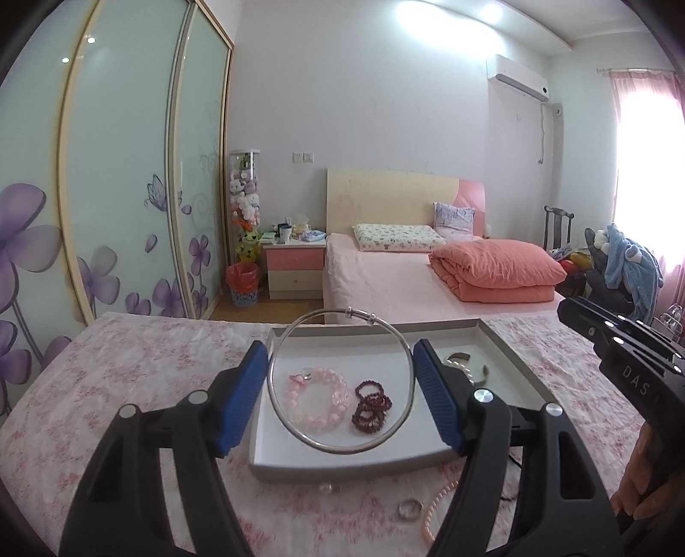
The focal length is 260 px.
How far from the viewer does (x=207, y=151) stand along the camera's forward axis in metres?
1.596

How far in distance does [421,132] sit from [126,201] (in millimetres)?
2230

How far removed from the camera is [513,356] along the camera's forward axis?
297 millimetres

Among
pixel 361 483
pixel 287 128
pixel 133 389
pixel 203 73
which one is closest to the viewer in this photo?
pixel 361 483

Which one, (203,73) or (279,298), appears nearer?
(203,73)

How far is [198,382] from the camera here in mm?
279

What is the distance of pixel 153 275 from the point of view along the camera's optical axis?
1097 mm

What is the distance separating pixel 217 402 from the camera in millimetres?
72

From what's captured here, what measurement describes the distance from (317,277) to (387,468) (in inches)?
73.06

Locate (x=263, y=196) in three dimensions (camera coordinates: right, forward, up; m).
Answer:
(-0.660, 2.089, 0.706)

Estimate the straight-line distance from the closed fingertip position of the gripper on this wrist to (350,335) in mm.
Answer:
239

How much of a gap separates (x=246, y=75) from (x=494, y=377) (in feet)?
8.334

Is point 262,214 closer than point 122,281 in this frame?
No

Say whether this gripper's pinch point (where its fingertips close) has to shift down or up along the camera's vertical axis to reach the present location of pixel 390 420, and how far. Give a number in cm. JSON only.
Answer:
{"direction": "down", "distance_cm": 11.5}

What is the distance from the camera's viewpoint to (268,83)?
171.0 centimetres

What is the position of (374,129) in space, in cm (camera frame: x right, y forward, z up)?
(27.9, 195.6, 127.1)

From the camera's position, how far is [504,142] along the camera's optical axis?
203.7 cm

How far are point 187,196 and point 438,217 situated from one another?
193.7 cm

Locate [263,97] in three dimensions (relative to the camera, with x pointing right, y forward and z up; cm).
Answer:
(-65.1, 175.8, 152.7)

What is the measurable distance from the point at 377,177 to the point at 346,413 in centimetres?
208.1

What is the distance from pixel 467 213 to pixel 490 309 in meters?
1.315

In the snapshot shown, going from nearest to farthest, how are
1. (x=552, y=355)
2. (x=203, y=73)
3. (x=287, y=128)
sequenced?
(x=552, y=355)
(x=203, y=73)
(x=287, y=128)

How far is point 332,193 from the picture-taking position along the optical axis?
6.800ft

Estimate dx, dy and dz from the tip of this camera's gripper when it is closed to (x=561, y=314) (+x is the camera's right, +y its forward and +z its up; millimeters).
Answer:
(161, 10, 9)

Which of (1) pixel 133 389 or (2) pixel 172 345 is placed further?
(2) pixel 172 345

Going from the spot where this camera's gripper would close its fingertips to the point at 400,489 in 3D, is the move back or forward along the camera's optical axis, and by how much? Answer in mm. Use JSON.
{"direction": "forward", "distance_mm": 41}

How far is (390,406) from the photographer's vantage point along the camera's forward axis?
26.4 centimetres
